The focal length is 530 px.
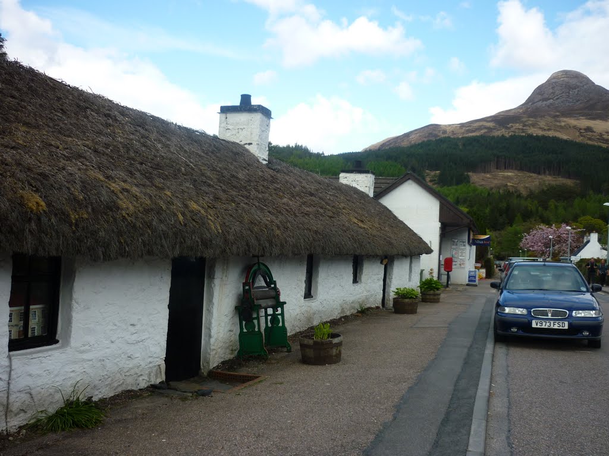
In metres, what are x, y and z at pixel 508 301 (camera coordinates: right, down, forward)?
(3.95, 1.43, 10.31)

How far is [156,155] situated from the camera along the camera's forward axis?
8.71m

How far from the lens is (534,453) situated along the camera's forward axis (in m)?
4.89

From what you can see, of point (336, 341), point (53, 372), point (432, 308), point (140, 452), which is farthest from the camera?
point (432, 308)

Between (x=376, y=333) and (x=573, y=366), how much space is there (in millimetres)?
4326

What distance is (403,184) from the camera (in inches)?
1118

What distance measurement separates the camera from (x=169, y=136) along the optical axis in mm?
10594

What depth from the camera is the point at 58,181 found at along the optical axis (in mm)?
5469

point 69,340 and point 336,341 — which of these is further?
point 336,341

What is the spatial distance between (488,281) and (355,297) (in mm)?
25021

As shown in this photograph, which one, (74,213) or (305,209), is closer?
(74,213)

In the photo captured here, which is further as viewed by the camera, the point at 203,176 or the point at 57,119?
the point at 203,176

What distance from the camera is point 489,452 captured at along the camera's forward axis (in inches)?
194

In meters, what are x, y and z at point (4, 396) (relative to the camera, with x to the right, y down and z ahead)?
(-2.85, 1.61, 5.04)

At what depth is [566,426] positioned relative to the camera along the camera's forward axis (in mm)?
5664

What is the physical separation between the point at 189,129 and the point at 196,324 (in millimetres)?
5617

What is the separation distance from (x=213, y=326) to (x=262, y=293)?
1.06m

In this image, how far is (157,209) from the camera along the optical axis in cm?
650

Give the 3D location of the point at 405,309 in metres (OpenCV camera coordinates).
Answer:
(3.07, 2.45, 16.06)

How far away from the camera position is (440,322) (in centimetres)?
1431

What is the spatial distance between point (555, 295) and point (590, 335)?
0.99 meters

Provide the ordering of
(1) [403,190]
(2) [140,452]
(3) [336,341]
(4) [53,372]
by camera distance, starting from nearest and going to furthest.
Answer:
1. (2) [140,452]
2. (4) [53,372]
3. (3) [336,341]
4. (1) [403,190]

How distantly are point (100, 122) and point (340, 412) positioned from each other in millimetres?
5867
